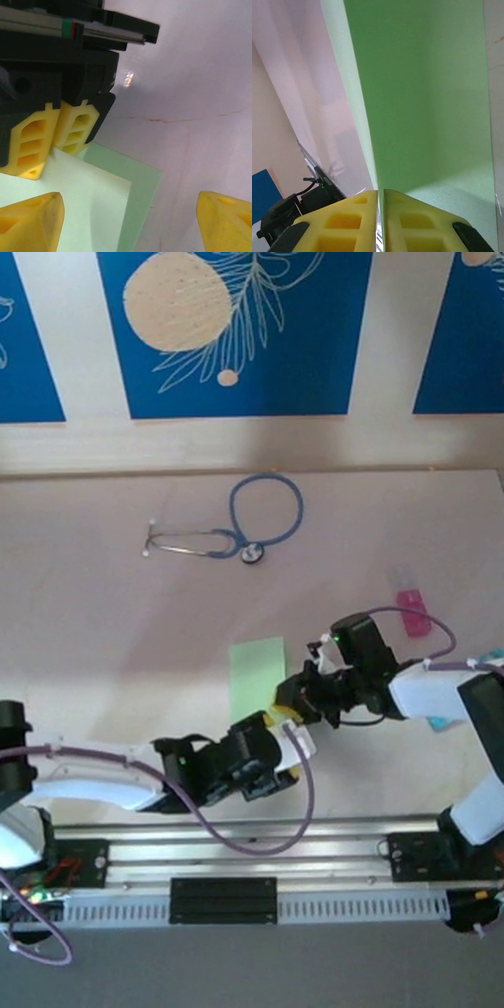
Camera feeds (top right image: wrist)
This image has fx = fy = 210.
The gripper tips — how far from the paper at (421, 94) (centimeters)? Approximately 5.0cm
